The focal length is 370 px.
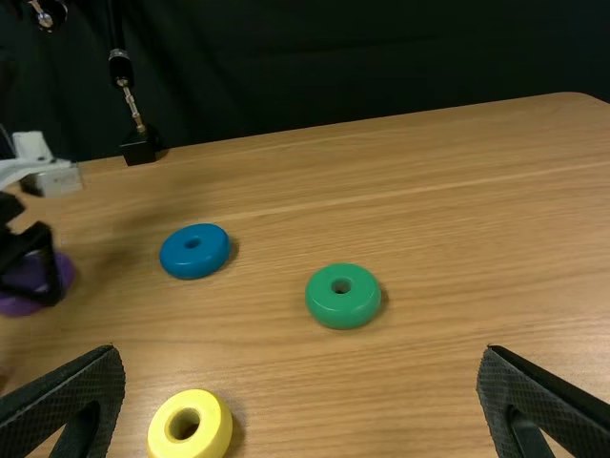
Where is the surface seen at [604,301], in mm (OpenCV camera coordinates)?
(222, 52, 265)

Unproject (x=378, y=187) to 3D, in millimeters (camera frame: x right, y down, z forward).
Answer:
(93, -50, 430)

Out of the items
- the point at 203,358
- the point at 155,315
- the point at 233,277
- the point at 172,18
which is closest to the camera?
the point at 203,358

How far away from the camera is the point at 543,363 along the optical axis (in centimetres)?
23.5

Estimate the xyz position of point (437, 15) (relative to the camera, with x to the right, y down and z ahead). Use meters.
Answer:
(0.224, -0.347, 0.591)

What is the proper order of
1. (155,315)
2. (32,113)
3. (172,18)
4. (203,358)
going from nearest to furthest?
1. (203,358)
2. (155,315)
3. (172,18)
4. (32,113)

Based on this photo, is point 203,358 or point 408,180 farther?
point 408,180

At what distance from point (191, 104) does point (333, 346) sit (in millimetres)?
586

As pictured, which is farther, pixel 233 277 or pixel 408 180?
pixel 408 180

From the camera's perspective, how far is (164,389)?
0.255 metres

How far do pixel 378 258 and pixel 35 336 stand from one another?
0.303m

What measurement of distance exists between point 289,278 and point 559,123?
0.448m

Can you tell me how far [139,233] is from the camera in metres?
0.417

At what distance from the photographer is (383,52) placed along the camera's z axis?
0.627 metres

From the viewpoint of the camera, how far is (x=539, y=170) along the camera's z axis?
416 millimetres

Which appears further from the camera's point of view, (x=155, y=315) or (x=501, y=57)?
(x=501, y=57)

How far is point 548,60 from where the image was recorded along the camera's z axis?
62.0 centimetres

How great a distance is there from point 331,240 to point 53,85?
627 millimetres

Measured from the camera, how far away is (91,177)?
55.7 cm

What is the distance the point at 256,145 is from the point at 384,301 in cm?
36.0

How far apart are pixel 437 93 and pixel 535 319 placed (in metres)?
0.512

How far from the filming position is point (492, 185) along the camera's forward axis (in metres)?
0.403

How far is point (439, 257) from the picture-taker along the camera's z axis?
325 millimetres
